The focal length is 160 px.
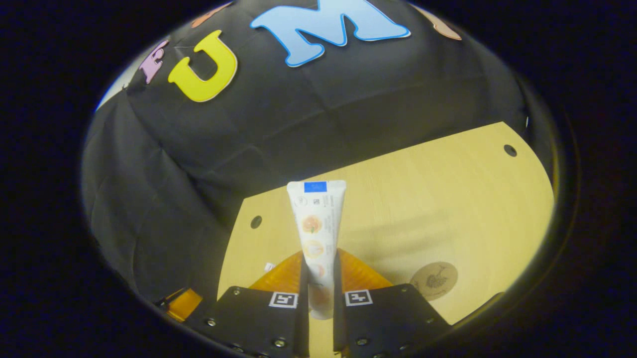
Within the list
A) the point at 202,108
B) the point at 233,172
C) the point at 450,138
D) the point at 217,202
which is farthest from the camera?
the point at 217,202

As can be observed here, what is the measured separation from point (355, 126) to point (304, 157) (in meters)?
0.210

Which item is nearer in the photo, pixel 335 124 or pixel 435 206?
pixel 435 206

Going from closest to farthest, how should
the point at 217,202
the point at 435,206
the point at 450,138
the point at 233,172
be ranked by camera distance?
1. the point at 435,206
2. the point at 450,138
3. the point at 233,172
4. the point at 217,202

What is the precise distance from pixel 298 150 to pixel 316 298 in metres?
0.480

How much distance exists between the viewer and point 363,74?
0.974ft

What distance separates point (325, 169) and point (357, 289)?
509mm

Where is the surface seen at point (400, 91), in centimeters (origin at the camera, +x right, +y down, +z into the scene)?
(21.1, -26.8, 31.0)

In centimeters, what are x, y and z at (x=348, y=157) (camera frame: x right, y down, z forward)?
(9.4, -9.5, 51.4)

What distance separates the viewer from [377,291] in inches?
2.64

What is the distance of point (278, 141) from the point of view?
501 mm

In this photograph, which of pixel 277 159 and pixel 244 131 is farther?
pixel 277 159

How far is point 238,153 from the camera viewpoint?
1.812 feet

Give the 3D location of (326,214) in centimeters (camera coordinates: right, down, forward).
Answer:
(0.5, 2.4, 10.7)

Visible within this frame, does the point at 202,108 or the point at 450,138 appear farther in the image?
the point at 202,108

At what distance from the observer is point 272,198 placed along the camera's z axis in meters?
0.560

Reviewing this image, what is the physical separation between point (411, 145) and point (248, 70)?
1.847 feet

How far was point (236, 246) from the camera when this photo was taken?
45.9 centimetres

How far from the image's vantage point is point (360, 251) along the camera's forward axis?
0.986 feet

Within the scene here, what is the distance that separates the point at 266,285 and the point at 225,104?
0.560 m

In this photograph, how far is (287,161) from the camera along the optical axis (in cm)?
56.3

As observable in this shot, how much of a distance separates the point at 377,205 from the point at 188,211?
3.108ft

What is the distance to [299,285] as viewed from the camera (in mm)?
84
